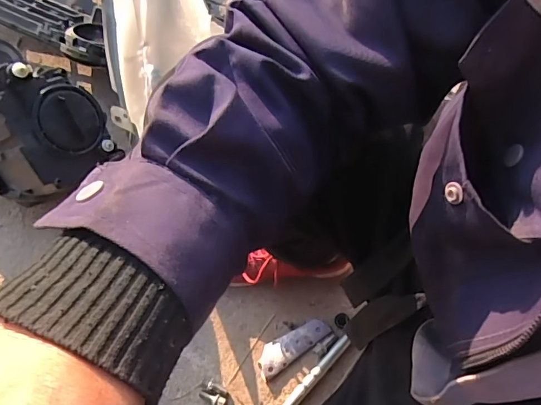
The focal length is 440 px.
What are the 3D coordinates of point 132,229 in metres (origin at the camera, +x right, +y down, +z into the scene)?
(-0.054, 0.011, 0.174)

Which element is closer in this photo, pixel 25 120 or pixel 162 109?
pixel 162 109

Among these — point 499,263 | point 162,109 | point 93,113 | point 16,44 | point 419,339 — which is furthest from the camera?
point 16,44

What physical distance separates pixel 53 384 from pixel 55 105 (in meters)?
0.674

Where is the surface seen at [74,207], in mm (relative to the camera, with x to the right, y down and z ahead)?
(-85, 2, 191)

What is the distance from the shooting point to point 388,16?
22.8cm

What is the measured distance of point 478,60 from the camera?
216 millimetres

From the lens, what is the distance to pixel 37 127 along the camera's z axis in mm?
692

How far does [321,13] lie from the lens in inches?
9.96

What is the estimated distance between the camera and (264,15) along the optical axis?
260 mm

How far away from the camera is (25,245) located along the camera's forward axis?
85.2cm

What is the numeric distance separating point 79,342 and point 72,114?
0.657m

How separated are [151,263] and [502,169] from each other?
0.200 m

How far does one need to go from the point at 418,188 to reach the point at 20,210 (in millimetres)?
768

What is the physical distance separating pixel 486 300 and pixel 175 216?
184 millimetres

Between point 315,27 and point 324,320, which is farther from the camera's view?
point 324,320

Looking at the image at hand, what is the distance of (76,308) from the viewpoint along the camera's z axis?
6.07 inches

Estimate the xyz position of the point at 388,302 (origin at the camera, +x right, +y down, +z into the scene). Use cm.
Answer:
(11.4, 9.7, 42.6)

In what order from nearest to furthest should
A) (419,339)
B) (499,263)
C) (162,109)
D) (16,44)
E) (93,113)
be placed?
(162,109)
(499,263)
(419,339)
(93,113)
(16,44)

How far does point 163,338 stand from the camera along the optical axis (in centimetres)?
16.4

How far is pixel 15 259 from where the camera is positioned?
0.839 metres

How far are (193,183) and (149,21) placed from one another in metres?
0.790
